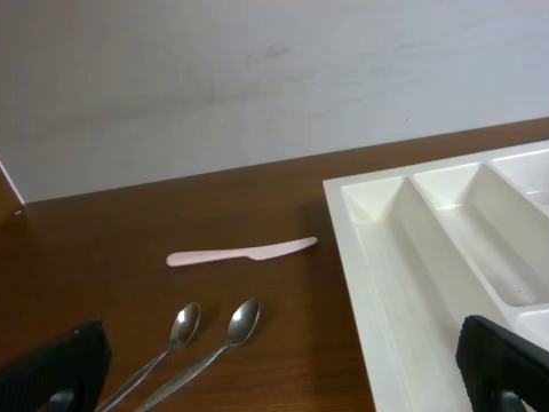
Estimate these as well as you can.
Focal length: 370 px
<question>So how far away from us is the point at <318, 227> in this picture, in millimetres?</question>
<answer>about 434 millimetres</answer>
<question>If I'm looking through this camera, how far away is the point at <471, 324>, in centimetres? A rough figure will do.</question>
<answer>about 9 centimetres</answer>
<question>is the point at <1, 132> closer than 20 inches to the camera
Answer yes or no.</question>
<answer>no</answer>
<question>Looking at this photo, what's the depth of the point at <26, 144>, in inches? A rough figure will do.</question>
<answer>about 26 inches</answer>
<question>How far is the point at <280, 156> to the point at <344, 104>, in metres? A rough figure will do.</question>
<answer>about 0.13 metres</answer>
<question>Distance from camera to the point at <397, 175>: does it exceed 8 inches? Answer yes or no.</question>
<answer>yes</answer>
